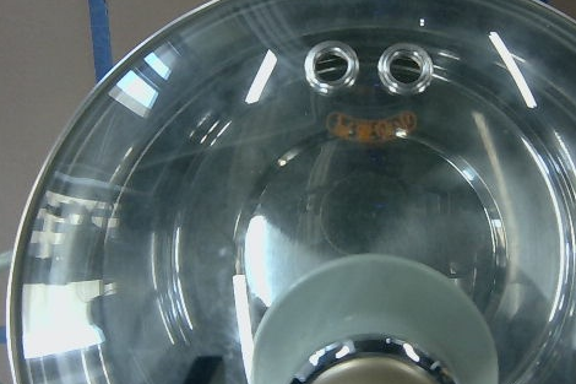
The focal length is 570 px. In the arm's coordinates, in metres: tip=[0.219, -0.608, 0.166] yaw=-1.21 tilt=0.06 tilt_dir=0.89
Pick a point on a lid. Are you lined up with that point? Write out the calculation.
Lid: at (204, 222)
Where the gripper would land: (395, 363)
Error right in the image ≈ -0.081 m
Error up in the image ≈ 0.025 m
Image right, in the arm's axes = (cos(yaw), sin(yaw)) = (cos(-1.21), sin(-1.21)) = (0.353, -0.936)
Image up, in the arm's axes = (-sin(yaw), cos(yaw)) = (0.936, 0.353)
Move = error right * image right + error up * image up = -0.081 * (0.353, -0.936) + 0.025 * (0.936, 0.353) = (-0.005, 0.085) m
New position = tip + move = (0.219, -0.608) + (-0.005, 0.085) = (0.214, -0.523) m
Length of the move = sqrt((-0.005)^2 + 0.085^2) = 0.085 m
Lined up (within 0.02 m)? 0.085 >= 0.02, so no
